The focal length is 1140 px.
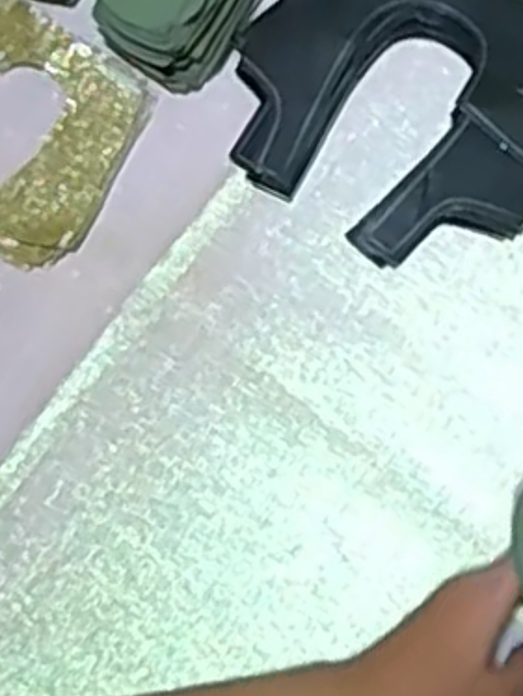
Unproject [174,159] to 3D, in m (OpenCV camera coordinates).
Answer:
(-0.051, -0.111, 0.669)

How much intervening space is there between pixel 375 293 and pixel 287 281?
5.0cm

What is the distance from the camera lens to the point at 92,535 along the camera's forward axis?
617 mm

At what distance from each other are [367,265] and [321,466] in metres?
0.115

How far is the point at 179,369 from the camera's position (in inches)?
25.12

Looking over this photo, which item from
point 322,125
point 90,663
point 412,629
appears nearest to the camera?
point 412,629

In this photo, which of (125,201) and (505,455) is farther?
(125,201)

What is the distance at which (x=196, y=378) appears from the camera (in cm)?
63.5

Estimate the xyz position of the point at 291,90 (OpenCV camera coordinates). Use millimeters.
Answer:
(17, -151, 659)

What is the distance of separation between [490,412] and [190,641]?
0.193 meters

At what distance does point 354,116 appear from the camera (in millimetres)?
671

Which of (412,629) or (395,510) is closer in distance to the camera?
(412,629)

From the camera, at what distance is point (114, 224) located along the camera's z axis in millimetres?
662

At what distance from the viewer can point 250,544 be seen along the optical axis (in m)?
0.609

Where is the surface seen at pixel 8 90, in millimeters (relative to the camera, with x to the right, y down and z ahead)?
(-153, -157, 694)

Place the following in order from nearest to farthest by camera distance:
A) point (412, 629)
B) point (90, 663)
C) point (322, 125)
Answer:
point (412, 629) → point (90, 663) → point (322, 125)

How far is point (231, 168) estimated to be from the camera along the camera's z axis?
66.4 cm

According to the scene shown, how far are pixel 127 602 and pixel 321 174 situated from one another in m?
0.255

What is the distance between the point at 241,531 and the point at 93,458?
8.8 cm

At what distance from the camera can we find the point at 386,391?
24.44 inches

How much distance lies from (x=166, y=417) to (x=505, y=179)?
23.0 cm

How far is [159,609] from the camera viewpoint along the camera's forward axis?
605 mm

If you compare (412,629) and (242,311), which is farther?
(242,311)
